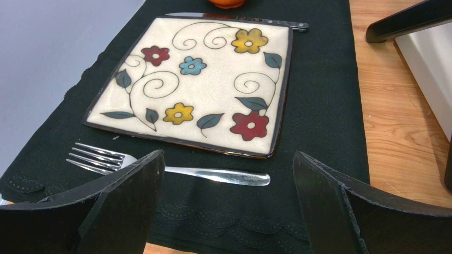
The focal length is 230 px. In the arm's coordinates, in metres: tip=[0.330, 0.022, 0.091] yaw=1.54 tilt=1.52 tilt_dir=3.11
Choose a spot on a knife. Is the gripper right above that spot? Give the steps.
Knife: pixel (238, 18)
Where the gripper would land: (234, 198)
Gap right in the image ≈ 0.010 m
Gap up in the image ≈ 0.272 m
Image right, in the arm's axes = (cos(yaw), sin(yaw)) = (cos(1.54), sin(1.54)) = (0.031, 1.000)
Image up, in the arm's axes = (-sin(yaw), cos(yaw)) = (-1.000, 0.031)
Move = gap right · image right + gap up · image up = 0.010 · (0.031, 1.000) + 0.272 · (-1.000, 0.031) = (-0.272, 0.018) m
Target = tip + move = (0.330, 0.022) + (-0.272, 0.018) = (0.058, 0.040) m
Distance to move = √((-0.272)² + 0.018²) = 0.273 m
Lined up (within 0.02 m)? 0.273 ≥ 0.02, so no
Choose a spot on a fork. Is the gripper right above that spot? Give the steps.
Fork: pixel (212, 174)
Where the gripper would land: (234, 198)
Gap right in the image ≈ -0.022 m
Gap up in the image ≈ 0.023 m
Image right, in the arm's axes = (cos(yaw), sin(yaw)) = (cos(1.54), sin(1.54)) = (0.031, 1.000)
Image up, in the arm's axes = (-sin(yaw), cos(yaw)) = (-1.000, 0.031)
Move = gap right · image right + gap up · image up = -0.022 · (0.031, 1.000) + 0.023 · (-1.000, 0.031) = (-0.024, -0.021) m
Target = tip + move = (0.330, 0.022) + (-0.024, -0.021) = (0.306, 0.001) m
Distance to move = √((-0.024)² + (-0.021)²) = 0.032 m
Lined up (within 0.02 m)? 0.032 ≥ 0.02, so no
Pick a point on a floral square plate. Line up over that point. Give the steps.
Floral square plate: pixel (196, 79)
Where the gripper would land: (234, 198)
Gap right in the image ≈ -0.047 m
Gap up in the image ≈ 0.148 m
Image right, in the arm's axes = (cos(yaw), sin(yaw)) = (cos(1.54), sin(1.54)) = (0.031, 1.000)
Image up, in the arm's axes = (-sin(yaw), cos(yaw)) = (-1.000, 0.031)
Move = gap right · image right + gap up · image up = -0.047 · (0.031, 1.000) + 0.148 · (-1.000, 0.031) = (-0.149, -0.042) m
Target = tip + move = (0.330, 0.022) + (-0.149, -0.042) = (0.181, -0.020) m
Distance to move = √((-0.149)² + (-0.042)²) = 0.155 m
Lined up before moving (within 0.02 m)? 0.155 ≥ 0.02, so no
